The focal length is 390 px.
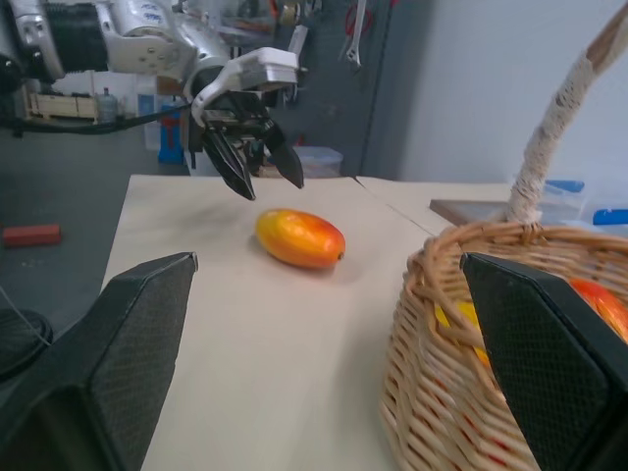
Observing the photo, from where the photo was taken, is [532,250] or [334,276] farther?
[334,276]

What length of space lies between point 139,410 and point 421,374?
0.140 meters

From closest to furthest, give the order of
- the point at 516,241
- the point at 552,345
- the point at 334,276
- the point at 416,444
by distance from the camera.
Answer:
the point at 552,345
the point at 416,444
the point at 516,241
the point at 334,276

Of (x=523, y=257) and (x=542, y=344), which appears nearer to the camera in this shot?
(x=542, y=344)

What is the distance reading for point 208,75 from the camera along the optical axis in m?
0.366

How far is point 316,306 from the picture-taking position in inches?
13.19

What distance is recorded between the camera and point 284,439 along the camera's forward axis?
21.0cm

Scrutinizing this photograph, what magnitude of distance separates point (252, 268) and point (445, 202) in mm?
377

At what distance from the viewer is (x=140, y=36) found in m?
0.334

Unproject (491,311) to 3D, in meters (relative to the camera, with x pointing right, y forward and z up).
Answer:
(0.042, 0.088, -0.017)

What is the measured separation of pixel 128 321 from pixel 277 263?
33.7cm

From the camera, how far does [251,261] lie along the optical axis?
15.75 inches

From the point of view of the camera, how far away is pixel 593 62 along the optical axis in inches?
8.07

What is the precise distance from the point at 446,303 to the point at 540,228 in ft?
0.472

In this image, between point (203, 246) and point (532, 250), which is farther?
point (203, 246)

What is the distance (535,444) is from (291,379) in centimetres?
19.6

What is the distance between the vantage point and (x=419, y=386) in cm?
17.8

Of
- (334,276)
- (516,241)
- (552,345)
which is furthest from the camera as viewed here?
(334,276)

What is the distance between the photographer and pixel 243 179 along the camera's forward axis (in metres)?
0.364

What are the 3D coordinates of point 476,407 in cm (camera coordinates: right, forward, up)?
(6.5, 15.0, -6.7)

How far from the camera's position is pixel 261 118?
369 millimetres

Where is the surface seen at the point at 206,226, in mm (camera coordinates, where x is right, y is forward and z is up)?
(-123, 465, 11)

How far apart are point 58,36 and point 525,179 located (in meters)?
0.379
